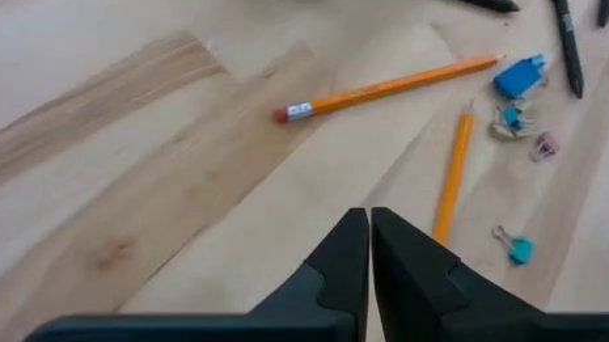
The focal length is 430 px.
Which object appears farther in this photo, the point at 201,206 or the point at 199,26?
the point at 199,26

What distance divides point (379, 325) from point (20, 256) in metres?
0.153

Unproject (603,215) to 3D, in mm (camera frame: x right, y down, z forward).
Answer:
(210, 32, 285)

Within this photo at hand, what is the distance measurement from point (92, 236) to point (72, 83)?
0.227 ft

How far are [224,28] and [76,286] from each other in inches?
5.57

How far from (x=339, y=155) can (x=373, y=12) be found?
0.357 ft

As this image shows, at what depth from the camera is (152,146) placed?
19.5cm

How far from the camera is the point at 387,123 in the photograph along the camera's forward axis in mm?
245

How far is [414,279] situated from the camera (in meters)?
0.068

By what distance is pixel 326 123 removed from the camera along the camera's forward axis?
0.758 ft

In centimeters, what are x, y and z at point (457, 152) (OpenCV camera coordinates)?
(9.4, -1.1, 25.4)

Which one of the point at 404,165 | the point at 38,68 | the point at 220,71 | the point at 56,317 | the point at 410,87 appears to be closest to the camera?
the point at 56,317

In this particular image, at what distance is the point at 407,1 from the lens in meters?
0.287

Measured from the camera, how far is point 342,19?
26.0 cm

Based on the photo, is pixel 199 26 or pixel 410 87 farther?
pixel 410 87

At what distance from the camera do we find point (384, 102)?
0.250m

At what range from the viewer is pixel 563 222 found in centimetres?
27.0

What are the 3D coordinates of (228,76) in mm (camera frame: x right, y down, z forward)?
(-39, -49, 219)

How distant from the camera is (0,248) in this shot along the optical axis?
16.5 cm

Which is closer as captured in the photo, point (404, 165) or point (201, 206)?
point (201, 206)

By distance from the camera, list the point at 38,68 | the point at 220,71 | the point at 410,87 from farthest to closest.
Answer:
1. the point at 410,87
2. the point at 220,71
3. the point at 38,68

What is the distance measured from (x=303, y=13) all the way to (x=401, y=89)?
75 mm
